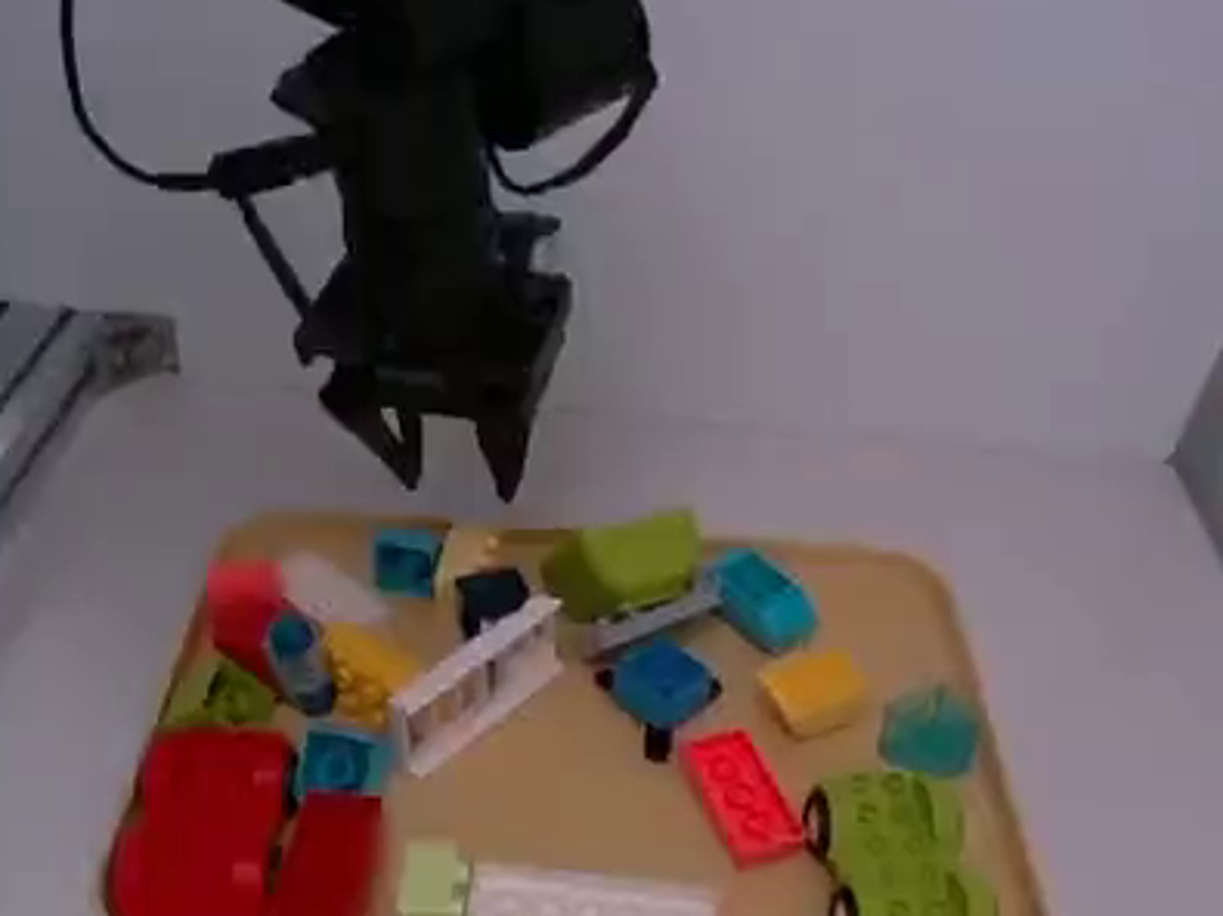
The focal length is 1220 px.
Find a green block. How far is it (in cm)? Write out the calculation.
Pixel: (636, 564)
Endpoints: (547, 584), (698, 548)
Apparent size = √((698 - 547)² + (584 - 548)²) = 155 px
True size ≈ 7.6 cm
Depth = focal length · true size / apparent size = 1220 · 7.6 / 155 = 59.8 cm
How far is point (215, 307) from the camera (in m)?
0.723
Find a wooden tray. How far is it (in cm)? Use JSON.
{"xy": [496, 799], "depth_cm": 52.3}
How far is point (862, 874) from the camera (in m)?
0.482
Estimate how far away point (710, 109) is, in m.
0.631
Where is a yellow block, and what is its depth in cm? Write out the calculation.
Pixel: (812, 688)
Endpoints: (800, 650), (831, 728)
Apparent size = √((831 - 800)² + (728 - 650)²) = 84 px
True size ≈ 4.0 cm
Depth = focal length · true size / apparent size = 1220 · 4.0 / 84 = 58.1 cm
